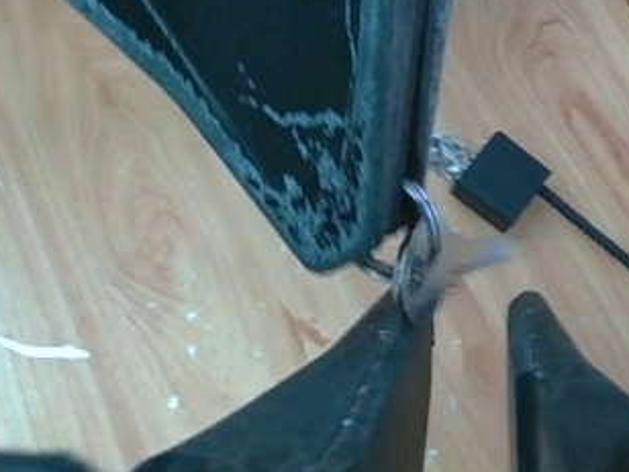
What's the range from the camera to pixel x=258, y=366? Round it.
Answer: Close to 37 cm.
How far off is pixel x=499, y=352 from whoever took this picture? Round it.
Answer: Around 37 cm.
How far does pixel x=258, y=366 sit from pixel x=474, y=97? Round it.
Answer: Around 15 cm.
how far away is pixel x=474, y=97 from the camera in this shot
Round it.
Answer: It's roughly 40 cm from the lens.
Let me know the depth of pixel x=597, y=56. Round it.
Answer: Looks like 40 cm.
From this vantage point, how far off is pixel x=627, y=172? Round it.
Answer: I'd say 39 cm.
camera to pixel x=56, y=203 distance pls
Round it.
Answer: Maybe 39 cm.
Where along the depth axis is pixel x=566, y=142, counting from the camera? Round it.
Answer: I'd estimate 39 cm.
